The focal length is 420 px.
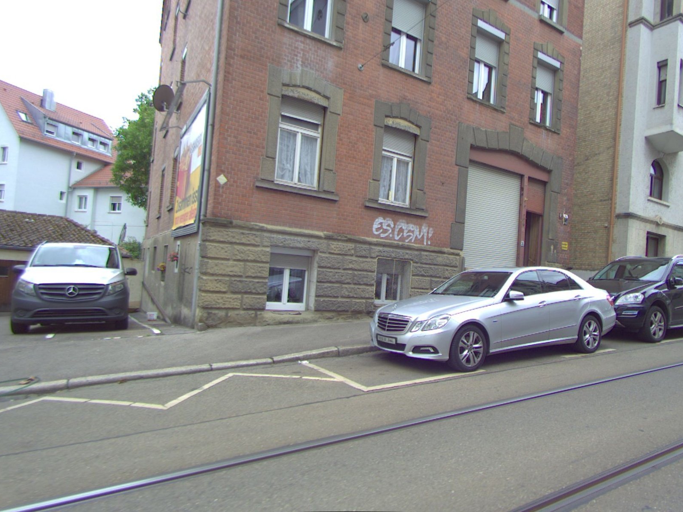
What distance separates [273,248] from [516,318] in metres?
5.00

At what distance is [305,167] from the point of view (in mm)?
9458

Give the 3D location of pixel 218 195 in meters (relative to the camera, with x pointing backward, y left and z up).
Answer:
(-8.21, 2.37, 1.13)

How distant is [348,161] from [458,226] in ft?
12.1

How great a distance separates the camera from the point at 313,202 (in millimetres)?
9207

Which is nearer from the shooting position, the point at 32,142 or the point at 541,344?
the point at 541,344

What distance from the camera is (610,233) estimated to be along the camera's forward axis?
52.1 ft

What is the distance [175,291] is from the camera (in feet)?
34.9

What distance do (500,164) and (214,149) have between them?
8205 mm

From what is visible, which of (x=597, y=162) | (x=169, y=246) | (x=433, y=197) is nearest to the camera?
(x=433, y=197)

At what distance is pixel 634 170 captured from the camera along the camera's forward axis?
51.9 ft

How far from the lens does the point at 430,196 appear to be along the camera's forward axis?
10795mm

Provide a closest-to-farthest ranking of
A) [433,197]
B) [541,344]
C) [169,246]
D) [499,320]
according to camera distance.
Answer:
1. [499,320]
2. [541,344]
3. [433,197]
4. [169,246]

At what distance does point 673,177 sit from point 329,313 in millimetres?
16916

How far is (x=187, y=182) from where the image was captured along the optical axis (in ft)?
32.9

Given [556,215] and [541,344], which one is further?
[556,215]

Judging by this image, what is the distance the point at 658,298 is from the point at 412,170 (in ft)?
19.7

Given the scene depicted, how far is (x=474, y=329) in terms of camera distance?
5.91m

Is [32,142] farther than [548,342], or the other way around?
[32,142]

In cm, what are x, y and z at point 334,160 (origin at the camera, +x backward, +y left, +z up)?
(-951, 15, 207)

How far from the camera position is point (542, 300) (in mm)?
6670

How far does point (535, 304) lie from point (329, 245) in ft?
14.6

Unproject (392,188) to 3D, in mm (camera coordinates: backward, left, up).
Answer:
(-10613, -1293, 1639)
